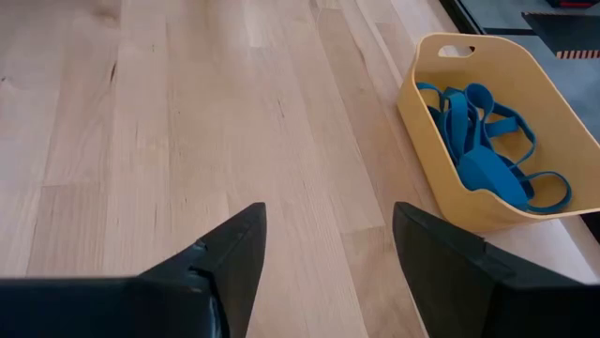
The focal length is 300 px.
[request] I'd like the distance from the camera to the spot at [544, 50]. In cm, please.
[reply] Around 224.5 cm.
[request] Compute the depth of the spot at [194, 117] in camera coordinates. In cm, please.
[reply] About 29.9 cm from the camera.
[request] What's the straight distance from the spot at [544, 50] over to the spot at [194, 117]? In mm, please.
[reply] Roughly 2860 mm.
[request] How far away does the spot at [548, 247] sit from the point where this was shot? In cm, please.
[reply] That's 30.9 cm.
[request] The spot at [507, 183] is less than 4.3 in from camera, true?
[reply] No
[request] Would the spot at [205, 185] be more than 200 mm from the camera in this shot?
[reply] Yes
